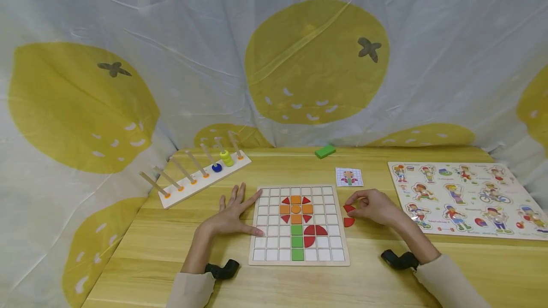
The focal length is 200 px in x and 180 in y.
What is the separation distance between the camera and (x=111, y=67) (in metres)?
0.48

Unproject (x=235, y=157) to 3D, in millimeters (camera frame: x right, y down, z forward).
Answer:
(-148, 10, 667)

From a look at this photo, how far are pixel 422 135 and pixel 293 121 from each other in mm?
366

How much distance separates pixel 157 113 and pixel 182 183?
9.97 inches

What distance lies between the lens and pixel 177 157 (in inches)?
26.60

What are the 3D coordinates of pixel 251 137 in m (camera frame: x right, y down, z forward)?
(-0.095, -0.060, 0.664)

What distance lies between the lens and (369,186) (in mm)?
561

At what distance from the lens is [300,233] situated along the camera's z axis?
0.48 meters

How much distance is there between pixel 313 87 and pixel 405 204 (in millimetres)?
396

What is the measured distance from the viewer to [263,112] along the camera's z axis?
55.6cm

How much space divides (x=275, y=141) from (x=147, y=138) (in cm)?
39.3

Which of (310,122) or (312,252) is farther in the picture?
(310,122)

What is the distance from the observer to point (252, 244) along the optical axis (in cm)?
48.1

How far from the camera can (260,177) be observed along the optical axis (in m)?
0.62

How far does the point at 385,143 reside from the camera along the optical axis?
24.31 inches

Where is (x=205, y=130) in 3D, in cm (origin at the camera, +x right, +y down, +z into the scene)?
(-23.8, -8.6, 65.0)

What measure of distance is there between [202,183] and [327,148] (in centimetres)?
40.7

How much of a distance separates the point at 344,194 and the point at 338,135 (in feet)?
0.65

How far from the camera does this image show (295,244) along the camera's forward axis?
0.47 m
